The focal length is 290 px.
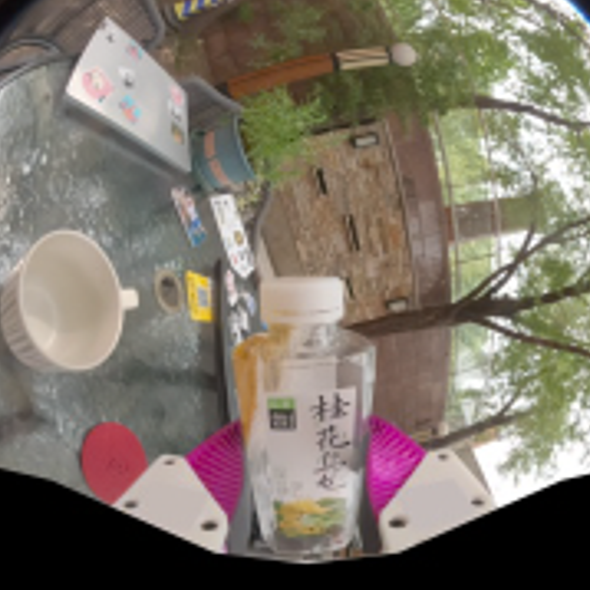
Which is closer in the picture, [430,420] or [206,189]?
[206,189]

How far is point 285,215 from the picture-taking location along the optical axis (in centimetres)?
339.3

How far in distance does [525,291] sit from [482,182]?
1.717 m

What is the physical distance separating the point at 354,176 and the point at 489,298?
8.535ft

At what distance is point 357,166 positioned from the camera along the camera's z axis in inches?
120.62

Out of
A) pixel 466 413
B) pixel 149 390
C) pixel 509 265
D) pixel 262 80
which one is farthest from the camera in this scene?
pixel 466 413

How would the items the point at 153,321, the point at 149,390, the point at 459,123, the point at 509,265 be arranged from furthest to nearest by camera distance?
the point at 509,265
the point at 459,123
the point at 153,321
the point at 149,390

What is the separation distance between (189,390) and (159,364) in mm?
74

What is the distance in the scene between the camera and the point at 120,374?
264mm

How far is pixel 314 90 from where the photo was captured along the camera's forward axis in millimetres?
2311

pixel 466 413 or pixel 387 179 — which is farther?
pixel 466 413

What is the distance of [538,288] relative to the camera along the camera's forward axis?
117.46 inches

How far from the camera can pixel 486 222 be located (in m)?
3.163

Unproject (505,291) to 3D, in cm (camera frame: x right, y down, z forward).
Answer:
(309.8, -6.9, 340.8)

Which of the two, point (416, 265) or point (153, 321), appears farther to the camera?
point (416, 265)

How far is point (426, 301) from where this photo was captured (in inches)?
149.52

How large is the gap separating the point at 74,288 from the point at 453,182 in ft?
12.267

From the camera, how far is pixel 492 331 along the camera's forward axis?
141.61 inches

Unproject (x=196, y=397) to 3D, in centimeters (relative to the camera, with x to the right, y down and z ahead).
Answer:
(-15.1, 15.3, 39.9)

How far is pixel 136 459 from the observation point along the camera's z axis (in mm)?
237

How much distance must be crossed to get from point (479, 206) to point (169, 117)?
3.841 m

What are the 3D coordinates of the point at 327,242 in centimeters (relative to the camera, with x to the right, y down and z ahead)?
(40.3, -65.5, 351.2)

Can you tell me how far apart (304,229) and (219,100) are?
2.712m
